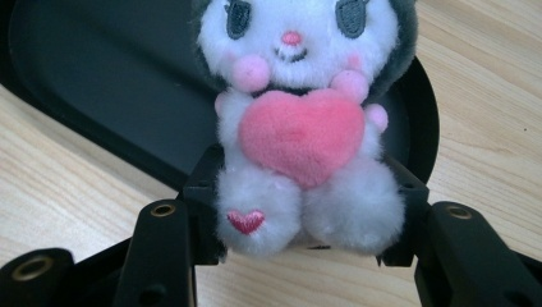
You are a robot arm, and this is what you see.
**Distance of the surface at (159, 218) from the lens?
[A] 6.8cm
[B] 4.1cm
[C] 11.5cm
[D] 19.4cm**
A

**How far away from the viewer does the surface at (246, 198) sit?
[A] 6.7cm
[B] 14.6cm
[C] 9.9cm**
A

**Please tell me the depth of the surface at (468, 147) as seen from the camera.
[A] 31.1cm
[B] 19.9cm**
B

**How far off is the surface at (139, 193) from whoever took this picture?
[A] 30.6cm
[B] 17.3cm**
B

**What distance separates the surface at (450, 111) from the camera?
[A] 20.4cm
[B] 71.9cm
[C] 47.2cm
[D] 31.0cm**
A

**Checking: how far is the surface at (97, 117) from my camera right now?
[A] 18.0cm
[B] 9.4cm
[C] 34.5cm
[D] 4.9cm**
A

